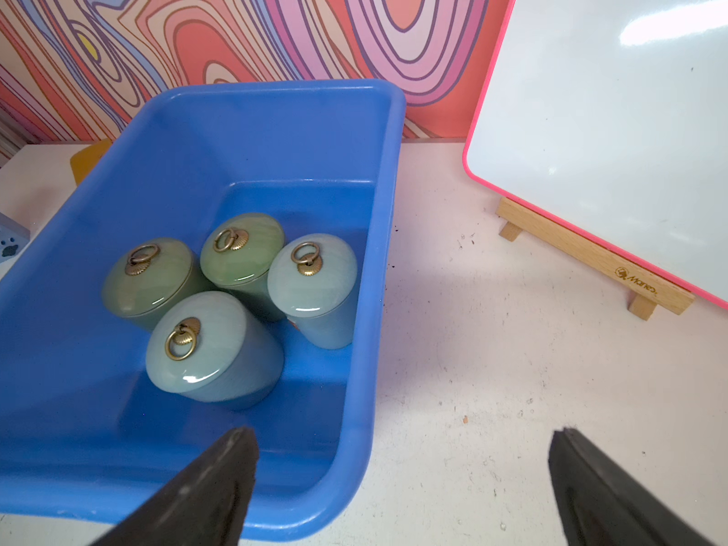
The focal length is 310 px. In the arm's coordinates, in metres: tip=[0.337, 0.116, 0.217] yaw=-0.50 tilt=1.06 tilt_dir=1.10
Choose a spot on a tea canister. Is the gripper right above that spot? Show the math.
Tea canister: pixel (215, 357)
Where the gripper would land: (423, 477)
Offset right in the image: about -0.159 m
Offset up in the image: about 0.069 m
Image right, in the arm's axes = (cos(yaw), sin(yaw)) = (cos(-0.50), sin(-0.50)) = (0.878, -0.479)
Image up, in the arm's axes = (-sin(yaw), cos(yaw)) = (0.479, 0.878)
Move = offset right * image right + offset up * image up = -0.159 * (0.878, -0.479) + 0.069 * (0.479, 0.878) = (-0.107, 0.137) m
Goal = tip + move = (0.337, 0.116) + (-0.107, 0.137) = (0.230, 0.253) m
Distance to move = sqrt((-0.107)^2 + 0.137^2) = 0.174 m
Lined up (within 0.02 m)? 0.174 >= 0.02, so no
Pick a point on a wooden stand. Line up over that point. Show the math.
Wooden stand: pixel (655, 290)
Where the gripper would land: (423, 477)
Offset right in the image: about 0.221 m
Offset up in the image: about 0.138 m
Image right, in the arm's axes = (cos(yaw), sin(yaw)) = (cos(-0.50), sin(-0.50)) = (0.878, -0.479)
Image up, in the arm's axes = (-sin(yaw), cos(yaw)) = (0.479, 0.878)
Move = offset right * image right + offset up * image up = 0.221 * (0.878, -0.479) + 0.138 * (0.479, 0.878) = (0.260, 0.015) m
Goal = tip + move = (0.337, 0.116) + (0.260, 0.015) = (0.597, 0.131) m
Distance to move = sqrt(0.260^2 + 0.015^2) = 0.260 m
Lined up already (within 0.02 m)? 0.260 >= 0.02, so no
